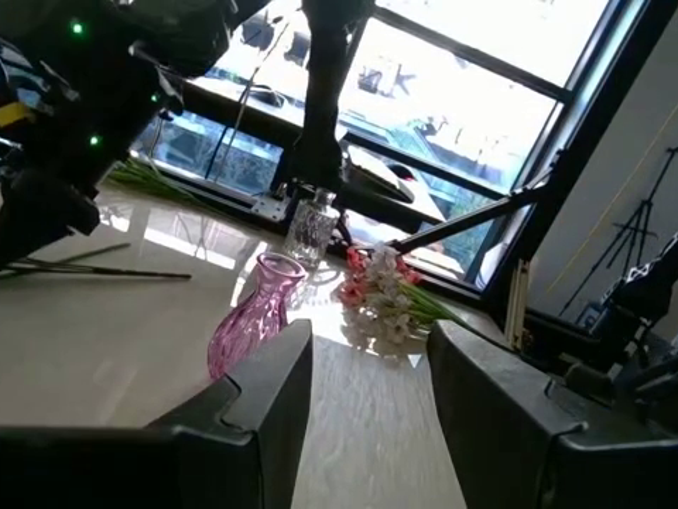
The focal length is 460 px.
- Could you estimate how far the vase at <254, 314> is from the camera?
[a] 2048 mm [b] 657 mm [c] 372 mm [d] 1160 mm
- [c]
- How far off is point <62, 24> from whoever took this picture?
[a] 297 mm [b] 153 mm
- [a]
- Tell which is farther away: point <311, 133> or point <74, 321>.
[a] point <74, 321> [b] point <311, 133>
- [b]
- Can you measure the vase at <254, 314> to point <62, 24>?
[a] 413 mm [b] 245 mm
- [b]
- Point <84, 40> — depth?
[a] 1397 mm [b] 655 mm [c] 307 mm
- [c]
- Give the depth of point <543, 192> relative to the camera.
[a] 747 mm [b] 1070 mm
- [a]
